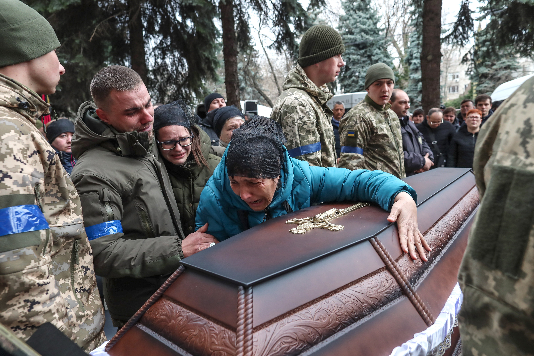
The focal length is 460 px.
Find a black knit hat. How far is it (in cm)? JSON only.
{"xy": [256, 149], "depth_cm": 157.2}
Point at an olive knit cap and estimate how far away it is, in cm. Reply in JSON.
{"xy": [319, 45], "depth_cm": 246.2}
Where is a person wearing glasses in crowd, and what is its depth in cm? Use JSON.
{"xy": [185, 157], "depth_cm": 206.1}
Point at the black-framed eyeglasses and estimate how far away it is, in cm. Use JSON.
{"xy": [173, 143], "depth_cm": 203.0}
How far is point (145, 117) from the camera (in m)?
1.85
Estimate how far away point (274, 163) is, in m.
1.59
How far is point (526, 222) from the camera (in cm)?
91.1
